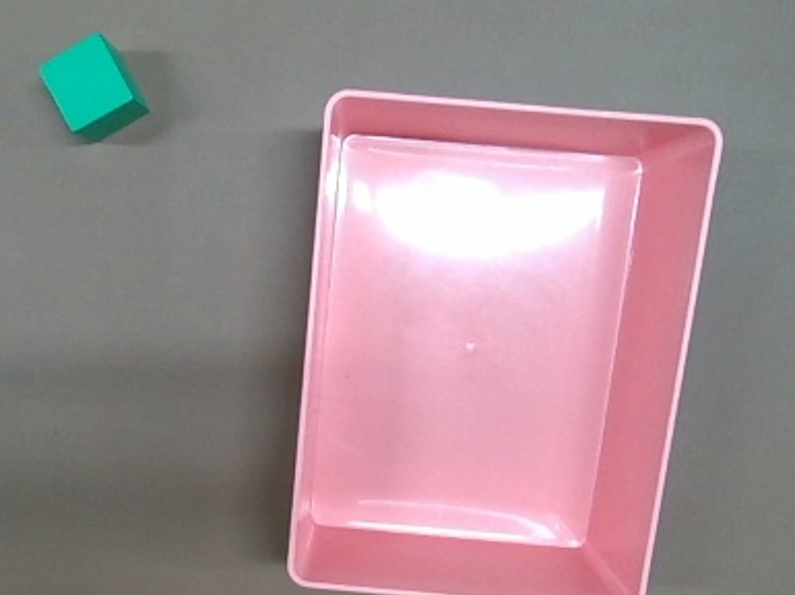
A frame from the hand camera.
Question: Depth of the green cube located at (89,83) from the viewer?
Answer: 53.1 cm

Question: Edge to edge, how wide is the green cube located at (89,83)?
Answer: 5.3 cm

Question: The green cube located at (89,83) to the pink tray located at (506,259), how far?
Answer: 31.7 cm

Question: How far from the camera would you say the pink tray is?
Answer: 58.9 cm

